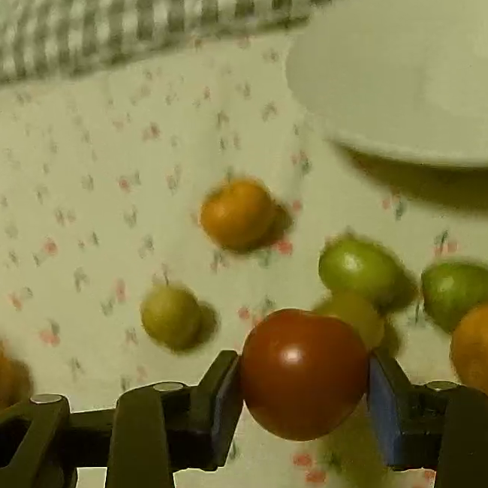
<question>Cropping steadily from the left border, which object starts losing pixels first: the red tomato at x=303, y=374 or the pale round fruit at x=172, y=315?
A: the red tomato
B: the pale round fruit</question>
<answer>B</answer>
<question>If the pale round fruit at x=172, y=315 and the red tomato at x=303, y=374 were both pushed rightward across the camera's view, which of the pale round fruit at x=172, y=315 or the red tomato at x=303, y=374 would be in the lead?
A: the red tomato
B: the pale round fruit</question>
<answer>A</answer>
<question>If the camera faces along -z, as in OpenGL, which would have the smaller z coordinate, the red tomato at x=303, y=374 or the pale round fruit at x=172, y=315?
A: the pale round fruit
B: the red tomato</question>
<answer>A</answer>
